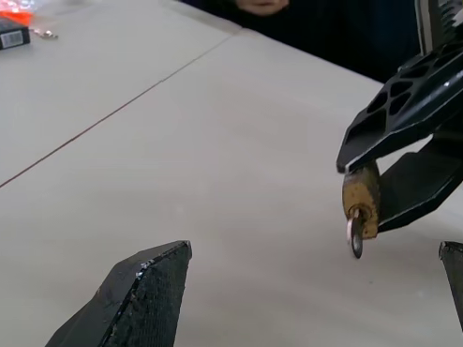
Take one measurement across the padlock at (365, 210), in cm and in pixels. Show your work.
True size ≈ 1.1 cm
Endpoints: (343, 210), (379, 210)
Apparent size = 379 - 343 = 36 px
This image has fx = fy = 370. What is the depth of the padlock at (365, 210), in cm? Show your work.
Depth = focal length × true size / apparent size = 370 × 1.1 / 36 = 11.3 cm
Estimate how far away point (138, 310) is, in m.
0.069
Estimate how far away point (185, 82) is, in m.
0.388
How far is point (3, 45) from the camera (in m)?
0.314
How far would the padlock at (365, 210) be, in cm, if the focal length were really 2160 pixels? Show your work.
Depth = focal length × true size / apparent size = 2160 × 1.1 / 36 = 66.0 cm
